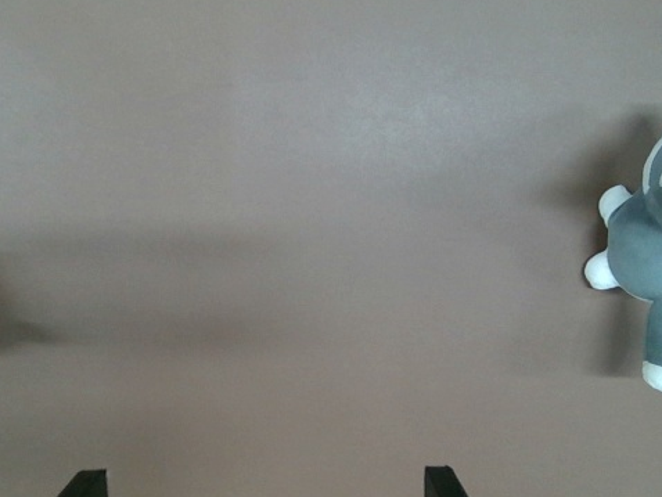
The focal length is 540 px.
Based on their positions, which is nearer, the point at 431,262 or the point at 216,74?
the point at 216,74

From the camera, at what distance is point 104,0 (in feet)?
1.778

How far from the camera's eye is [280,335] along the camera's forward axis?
23.65 inches

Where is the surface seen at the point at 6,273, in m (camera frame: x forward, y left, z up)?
(0.576, 0.363, -0.028)

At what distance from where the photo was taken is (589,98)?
1.896 feet

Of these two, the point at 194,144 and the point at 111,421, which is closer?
the point at 194,144

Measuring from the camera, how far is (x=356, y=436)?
2.042ft

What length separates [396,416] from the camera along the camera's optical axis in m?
0.621

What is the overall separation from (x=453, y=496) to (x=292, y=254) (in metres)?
0.470

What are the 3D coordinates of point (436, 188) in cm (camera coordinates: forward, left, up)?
(58.5, -11.2, 6.3)

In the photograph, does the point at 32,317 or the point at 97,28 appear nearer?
the point at 97,28

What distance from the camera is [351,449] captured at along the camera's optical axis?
0.624 metres

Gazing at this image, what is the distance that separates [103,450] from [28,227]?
0.899ft

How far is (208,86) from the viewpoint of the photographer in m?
0.558

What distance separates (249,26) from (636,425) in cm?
62.5

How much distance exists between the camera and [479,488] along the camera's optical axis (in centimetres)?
63.9

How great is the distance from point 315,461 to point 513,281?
0.310m

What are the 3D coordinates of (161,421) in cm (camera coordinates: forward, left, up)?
(60.9, 20.0, -20.4)

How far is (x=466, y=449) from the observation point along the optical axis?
0.631m

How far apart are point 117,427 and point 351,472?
283 millimetres

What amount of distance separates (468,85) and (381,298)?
242mm
